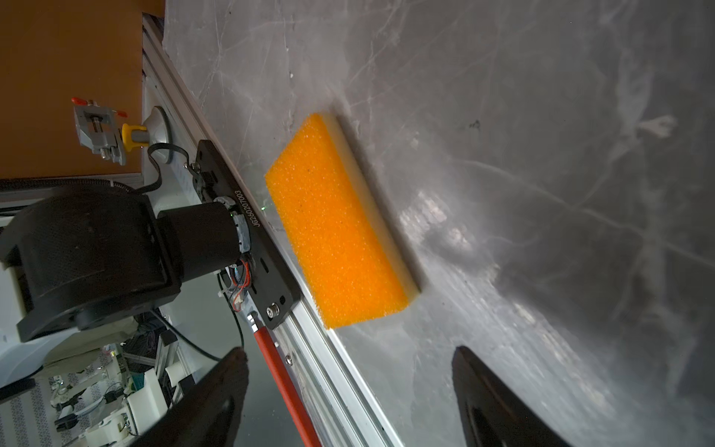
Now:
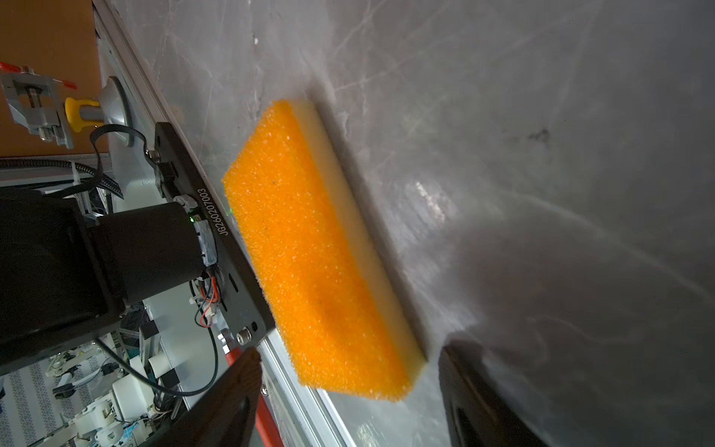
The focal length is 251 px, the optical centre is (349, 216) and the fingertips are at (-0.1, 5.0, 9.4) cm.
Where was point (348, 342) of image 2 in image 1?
[363, 277]
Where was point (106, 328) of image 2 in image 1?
[168, 297]
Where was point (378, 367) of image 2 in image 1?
[385, 289]
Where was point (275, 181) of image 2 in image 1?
[310, 169]
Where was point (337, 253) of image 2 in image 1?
[355, 211]
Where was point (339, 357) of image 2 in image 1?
[356, 292]
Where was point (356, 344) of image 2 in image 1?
[369, 276]
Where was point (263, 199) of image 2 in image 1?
[299, 184]
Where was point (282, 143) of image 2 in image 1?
[316, 141]
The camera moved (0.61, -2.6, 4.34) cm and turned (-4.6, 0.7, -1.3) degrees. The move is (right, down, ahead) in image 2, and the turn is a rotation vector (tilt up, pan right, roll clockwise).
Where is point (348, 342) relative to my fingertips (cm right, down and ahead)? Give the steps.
Match in image 1: (363, 277)
Lens distortion: small
With the camera's turn undone = (363, 277) rotated by (4.6, -0.7, 1.3) degrees = (359, 256)
Disparity in y = 256 - 342 = -86 px
Pixels from centre = 256 - 216 = 40 px
Depth = (focal length * move down - pixels from centre * move ahead) / disparity = (251 * (-2.6) - 40 * 4.34) / (-86) = (-652.6 - 173.6) / (-86) = -826.2 / (-86) = 9.6 cm
Right of the camera: about 0.0 cm
Down from the camera: about 4.5 cm
From the fingertips = (right, down, depth) - fingertips = (0.0, 4.5, 9.6) - (-0.1, 5.0, 9.4) = (0.1, -0.5, 0.2) cm
Would closing now pinch that exact spot? yes
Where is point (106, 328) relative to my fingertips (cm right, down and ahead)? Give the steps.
Match in image 1: (168, 297)
Lens distortion: small
With the camera's turn undone = (168, 297) rotated by (4.6, -0.7, 1.3) degrees = (166, 272)
Disparity in x = 166 - 106 = 60 px
Pixels from centre = 166 - 349 = -183 px
Depth = (focal length * move right - pixels from centre * move ahead) / disparity = (251 * 0.61 - (-183) * 4.34) / 60 = (153.11 - (-794.22)) / 60 = 947.33 / 60 = 15.8 cm
Right of the camera: about -15.3 cm
Down from the camera: about 6.6 cm
From the fingertips = (right, down, depth) - fingertips = (-15.3, 6.6, 15.8) - (-0.1, 5.0, 9.4) = (-15.2, 1.6, 6.4) cm
Would closing now pinch that exact spot? no
